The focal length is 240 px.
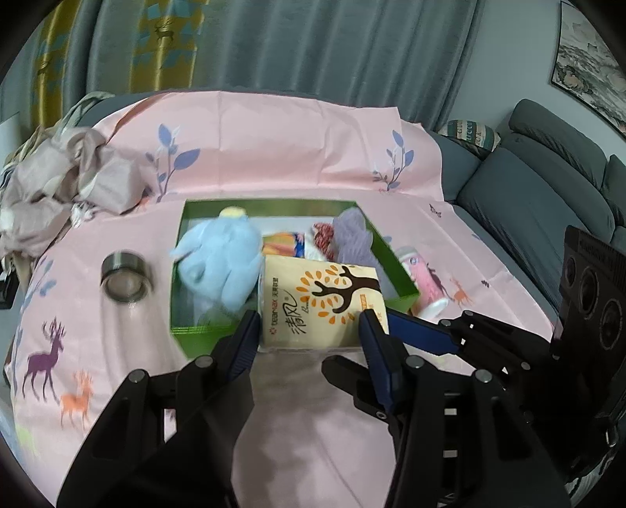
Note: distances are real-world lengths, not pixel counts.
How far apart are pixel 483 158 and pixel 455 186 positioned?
30.7 cm

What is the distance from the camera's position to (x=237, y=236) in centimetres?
22.7

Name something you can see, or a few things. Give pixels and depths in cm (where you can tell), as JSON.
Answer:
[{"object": "light blue plush toy", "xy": [221, 260], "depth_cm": 22.0}, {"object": "grey sofa", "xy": [548, 188]}, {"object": "glass bottle", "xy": [123, 276]}, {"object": "green box", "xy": [395, 270], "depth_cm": 30.5}, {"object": "pink cup", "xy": [427, 285], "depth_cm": 31.1}]

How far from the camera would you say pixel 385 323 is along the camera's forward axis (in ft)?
0.425

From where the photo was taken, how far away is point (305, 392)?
0.220 meters

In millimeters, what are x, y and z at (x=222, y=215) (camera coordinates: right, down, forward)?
(-98, -43, 241)

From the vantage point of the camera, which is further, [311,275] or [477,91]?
[477,91]

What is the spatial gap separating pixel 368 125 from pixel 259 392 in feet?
2.124

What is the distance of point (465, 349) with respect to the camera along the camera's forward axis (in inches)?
4.68

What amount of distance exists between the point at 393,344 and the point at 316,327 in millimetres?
41

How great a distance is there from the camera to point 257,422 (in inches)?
7.28

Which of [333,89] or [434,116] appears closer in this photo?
[333,89]

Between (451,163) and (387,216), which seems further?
(451,163)

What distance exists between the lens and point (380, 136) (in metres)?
0.585

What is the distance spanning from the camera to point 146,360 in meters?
0.193

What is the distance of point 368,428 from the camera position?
19.9 cm

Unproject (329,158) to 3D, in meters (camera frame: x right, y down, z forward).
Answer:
(0.037, -0.242, 0.559)

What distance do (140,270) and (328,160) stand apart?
0.485 m
